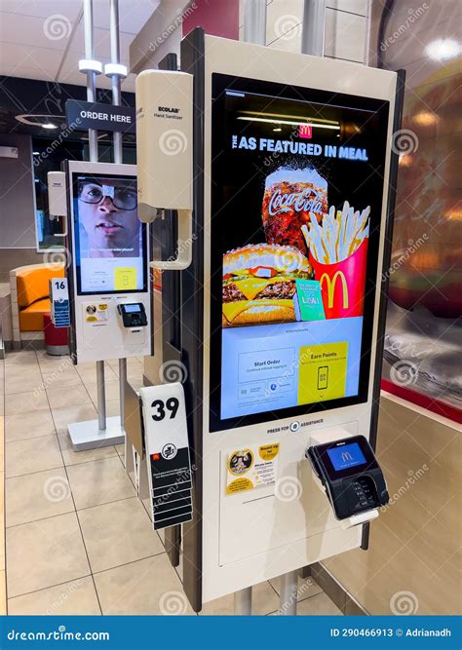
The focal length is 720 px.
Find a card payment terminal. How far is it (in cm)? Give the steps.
Location: (349, 476)
Edges: (327, 442), (372, 509)
Span in pixels = √((372 - 327)² + (509 - 442)²) = 81 px
Real span ≈ 16.5 cm
Distance from the camera = focal length · real span / span in pixels = 720 · 16.5 / 81 = 146.7 cm
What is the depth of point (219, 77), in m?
1.29
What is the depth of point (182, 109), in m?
1.28
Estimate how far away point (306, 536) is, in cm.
155.6
